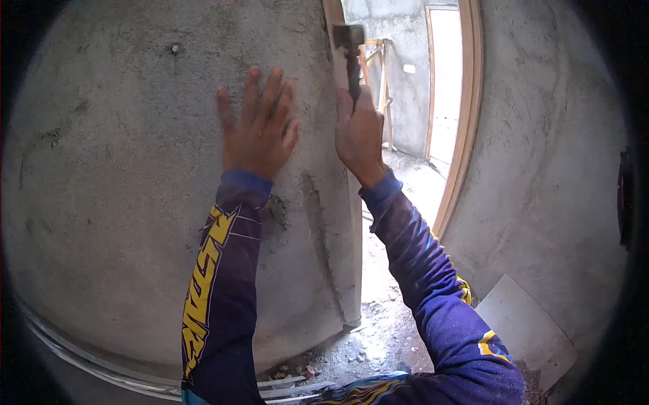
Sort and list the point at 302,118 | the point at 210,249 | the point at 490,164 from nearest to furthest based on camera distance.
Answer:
the point at 210,249 < the point at 302,118 < the point at 490,164

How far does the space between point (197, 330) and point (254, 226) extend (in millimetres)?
181

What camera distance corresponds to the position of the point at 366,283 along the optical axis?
142.2 centimetres

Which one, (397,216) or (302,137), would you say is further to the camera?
(302,137)

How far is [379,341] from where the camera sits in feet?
3.837

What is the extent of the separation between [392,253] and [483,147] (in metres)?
0.967

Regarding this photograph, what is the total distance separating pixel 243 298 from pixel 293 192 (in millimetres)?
223

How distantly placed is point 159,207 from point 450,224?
150.6cm

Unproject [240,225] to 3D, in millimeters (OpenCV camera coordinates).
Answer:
(-110, 39, 283)

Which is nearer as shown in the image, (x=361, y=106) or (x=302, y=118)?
(x=361, y=106)

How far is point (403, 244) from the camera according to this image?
0.929 ft

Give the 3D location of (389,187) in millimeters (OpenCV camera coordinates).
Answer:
(101, -16, 278)

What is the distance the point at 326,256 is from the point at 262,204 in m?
0.353

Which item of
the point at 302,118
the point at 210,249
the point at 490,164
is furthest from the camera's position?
the point at 490,164

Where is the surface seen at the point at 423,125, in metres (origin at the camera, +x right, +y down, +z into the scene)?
(1.297, -0.892, 2.191)

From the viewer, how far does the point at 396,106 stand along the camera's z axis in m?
2.355

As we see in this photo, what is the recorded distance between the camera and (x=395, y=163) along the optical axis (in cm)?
261.2

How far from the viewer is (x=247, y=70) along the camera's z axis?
9.76 inches

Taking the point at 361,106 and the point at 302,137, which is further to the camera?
the point at 302,137

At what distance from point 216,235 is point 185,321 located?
0.452 ft

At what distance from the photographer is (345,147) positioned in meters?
0.283

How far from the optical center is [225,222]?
0.277 meters

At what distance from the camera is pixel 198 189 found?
0.984 feet
